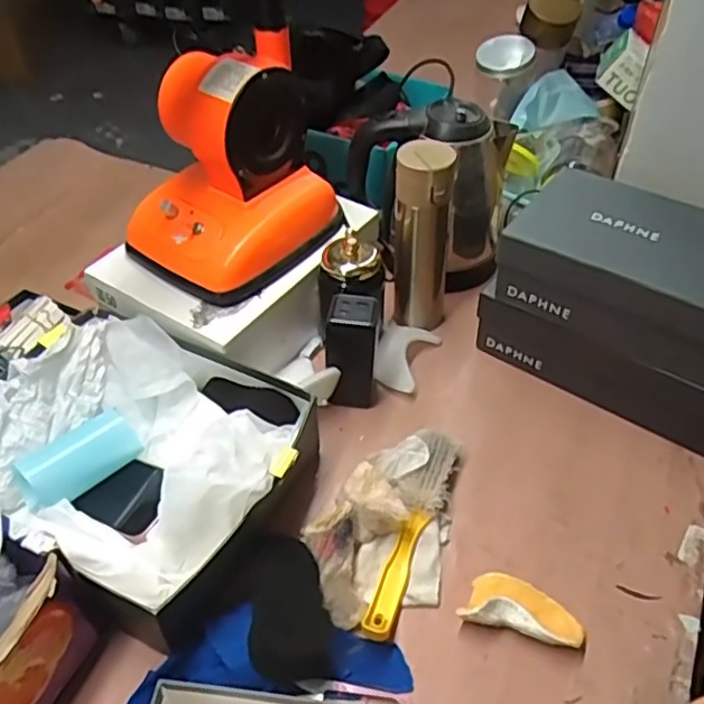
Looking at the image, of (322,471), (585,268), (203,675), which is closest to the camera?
(203,675)

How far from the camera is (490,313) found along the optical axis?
31.29 inches

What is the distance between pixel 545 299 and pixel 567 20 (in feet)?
1.775

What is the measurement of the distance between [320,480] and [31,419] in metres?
0.300

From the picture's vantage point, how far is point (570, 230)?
28.15 inches

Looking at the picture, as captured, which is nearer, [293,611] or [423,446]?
[293,611]

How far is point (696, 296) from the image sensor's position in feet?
2.090

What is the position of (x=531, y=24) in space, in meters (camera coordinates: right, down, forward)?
(0.266, -0.485, 1.011)

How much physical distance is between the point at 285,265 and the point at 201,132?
0.170m

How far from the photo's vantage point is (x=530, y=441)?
76.0 centimetres

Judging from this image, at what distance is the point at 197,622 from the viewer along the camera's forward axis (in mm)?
583

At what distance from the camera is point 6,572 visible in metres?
0.519

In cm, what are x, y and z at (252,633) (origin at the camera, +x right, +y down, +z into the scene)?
(-8.5, 24.3, 58.8)

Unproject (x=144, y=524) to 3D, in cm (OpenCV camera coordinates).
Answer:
(-18.8, 15.5, 61.6)

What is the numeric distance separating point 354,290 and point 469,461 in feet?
0.722

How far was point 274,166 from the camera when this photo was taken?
0.762 m

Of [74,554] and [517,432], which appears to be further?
[517,432]

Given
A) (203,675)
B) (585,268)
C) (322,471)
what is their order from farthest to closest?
1. (322,471)
2. (585,268)
3. (203,675)

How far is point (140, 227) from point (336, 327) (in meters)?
0.256

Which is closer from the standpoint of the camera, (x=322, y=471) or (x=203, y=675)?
(x=203, y=675)

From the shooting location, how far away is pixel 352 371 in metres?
0.754

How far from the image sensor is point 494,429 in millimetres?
771

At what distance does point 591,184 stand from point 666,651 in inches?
18.23
